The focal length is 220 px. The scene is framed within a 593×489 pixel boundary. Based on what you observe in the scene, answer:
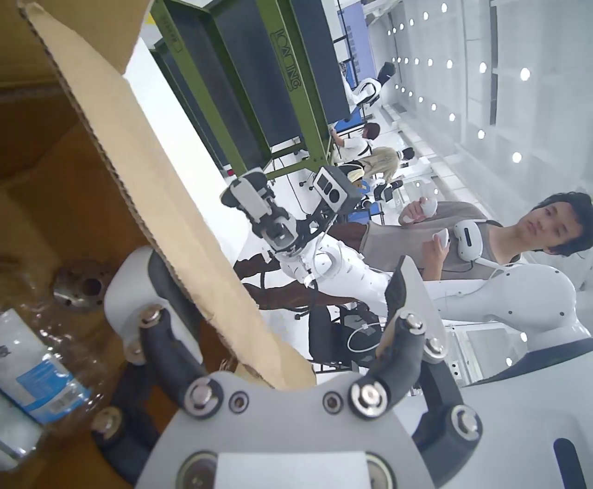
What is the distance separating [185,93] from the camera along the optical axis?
1.033m

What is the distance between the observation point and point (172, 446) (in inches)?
1.91

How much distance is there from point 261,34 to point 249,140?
17.49 inches

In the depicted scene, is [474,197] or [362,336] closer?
[362,336]

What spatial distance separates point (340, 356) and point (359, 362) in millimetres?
131

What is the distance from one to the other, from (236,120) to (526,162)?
454.6cm

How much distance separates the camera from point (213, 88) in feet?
2.783

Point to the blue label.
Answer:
(32,384)

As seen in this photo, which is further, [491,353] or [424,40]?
[424,40]

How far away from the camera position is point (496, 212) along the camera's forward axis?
11.869 ft

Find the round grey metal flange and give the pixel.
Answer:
(77, 287)

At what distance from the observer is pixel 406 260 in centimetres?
11.6

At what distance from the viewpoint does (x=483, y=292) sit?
1.445ft

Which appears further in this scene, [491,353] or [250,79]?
[491,353]

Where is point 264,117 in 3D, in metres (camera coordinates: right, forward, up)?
(-0.121, 1.116, 0.660)

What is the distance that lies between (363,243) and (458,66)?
5444 mm

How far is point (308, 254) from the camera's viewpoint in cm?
37.3

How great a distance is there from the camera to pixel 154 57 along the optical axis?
0.957 meters

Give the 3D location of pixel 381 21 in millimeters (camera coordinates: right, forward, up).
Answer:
(2239, 4882, 5381)
